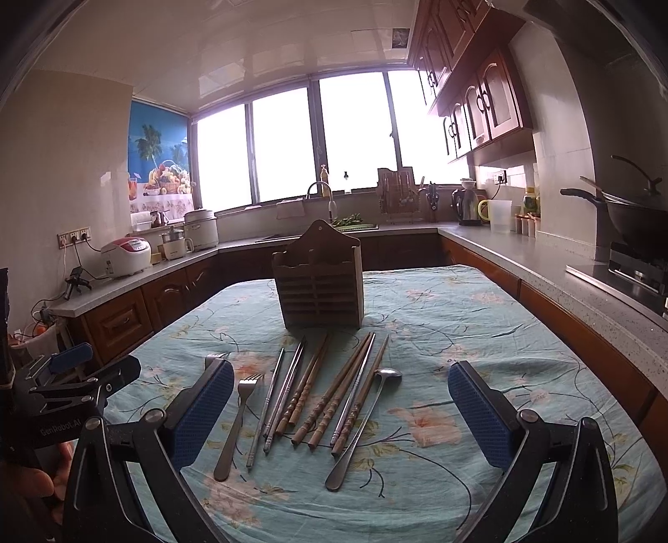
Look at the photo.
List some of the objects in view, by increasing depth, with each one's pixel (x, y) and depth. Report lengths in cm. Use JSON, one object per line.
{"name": "metal spoon", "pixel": [334, 480], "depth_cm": 16.7}
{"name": "wooden chopstick", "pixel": [299, 436], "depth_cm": 21.7}
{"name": "wooden chopstick", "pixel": [281, 428], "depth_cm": 22.6}
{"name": "wooden chopstick", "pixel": [294, 419], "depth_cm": 24.0}
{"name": "wooden chopstick", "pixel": [328, 414], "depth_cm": 24.5}
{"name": "wooden chopstick", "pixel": [361, 397], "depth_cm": 26.6}
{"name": "metal chopstick", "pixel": [282, 399], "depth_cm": 27.4}
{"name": "metal fork", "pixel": [246, 386], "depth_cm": 28.5}
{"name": "wooden utensil holder", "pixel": [318, 276], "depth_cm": 42.7}
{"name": "white rice cooker", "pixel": [126, 256], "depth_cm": 102.8}
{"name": "clear plastic pitcher", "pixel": [499, 217], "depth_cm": 104.5}
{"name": "electric kettle", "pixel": [464, 200], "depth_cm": 138.0}
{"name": "white rice cooker", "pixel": [201, 226], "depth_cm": 165.5}

